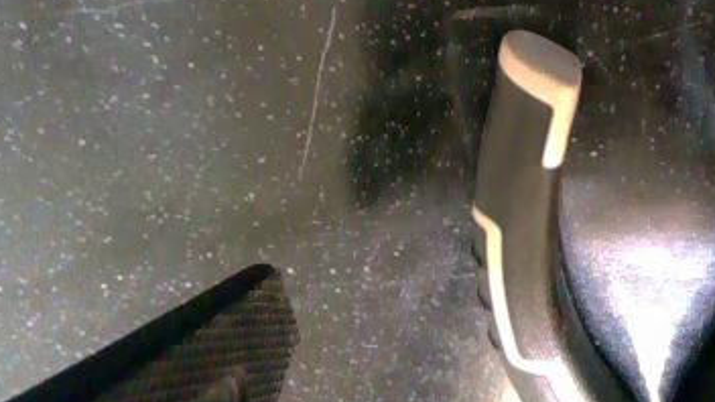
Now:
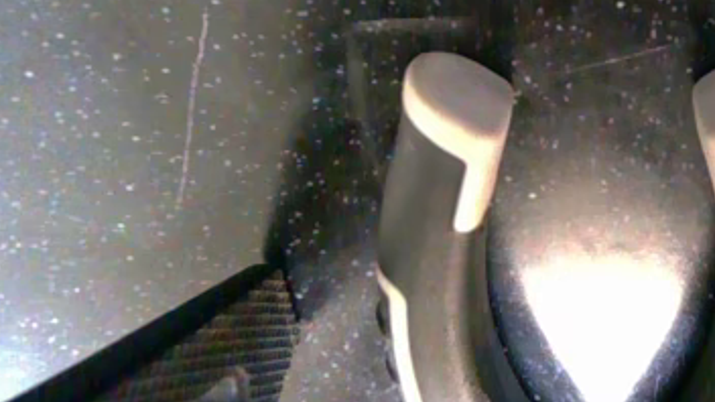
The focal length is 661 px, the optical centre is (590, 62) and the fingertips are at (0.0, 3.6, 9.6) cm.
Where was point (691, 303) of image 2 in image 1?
out of view
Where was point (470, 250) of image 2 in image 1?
[553, 187]
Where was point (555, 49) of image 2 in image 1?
[612, 28]
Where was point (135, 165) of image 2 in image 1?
[267, 140]
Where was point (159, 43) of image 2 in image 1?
[295, 35]
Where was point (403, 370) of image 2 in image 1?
[496, 297]
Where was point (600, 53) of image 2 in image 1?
[648, 30]
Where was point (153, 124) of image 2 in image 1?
[285, 104]
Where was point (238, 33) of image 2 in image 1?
[359, 24]
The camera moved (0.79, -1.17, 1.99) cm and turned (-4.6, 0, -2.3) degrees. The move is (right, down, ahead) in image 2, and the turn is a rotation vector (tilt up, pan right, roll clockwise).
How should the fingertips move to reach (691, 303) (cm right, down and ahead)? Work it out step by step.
Match in image 1: out of view, so can't triangulate
Depth ~ 9.6 cm
Right of the camera = (x - centre x) * depth / focal length = (691 - 590) * 9.6 / 661 = 1.5 cm
Down from the camera = (y - centre y) * depth / focal length = (303 - 62) * 9.6 / 661 = 3.5 cm
From the fingertips = (right, down, depth) - fingertips = (1.5, 3.5, 9.6) - (0.0, 3.6, 9.6) = (1.5, -0.1, 0.0) cm
Between the fingers? yes
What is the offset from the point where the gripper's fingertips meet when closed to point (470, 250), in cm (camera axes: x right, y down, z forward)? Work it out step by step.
Match in image 1: (553, 187)
Lens distortion: small
With the camera's turn undone = (553, 187) rotated by (4.6, 0, 2.3) degrees = (550, 131)
Parallax in y = 131 - 250 = -119 px
Pixels from centre = 131 - 62 = 69 px
Depth = (focal length * move down - pixels from centre * move ahead) / parallax = (661 * (-1.17) - 69 * 1.99) / (-119) = (-773.37 - 137.31) / (-119) = -910.68 / (-119) = 7.7 cm
Right of the camera = (x - centre x) * depth / focal length = (470 - 590) * 7.7 / 661 = -1.4 cm
Down from the camera = (y - centre y) * depth / focal length = (250 - 62) * 7.7 / 661 = 2.2 cm
From the fingertips = (right, down, depth) - fingertips = (-1.4, 2.2, 7.7) - (0.0, 3.6, 9.6) = (-1.4, -1.4, -1.9) cm
Between the fingers? no
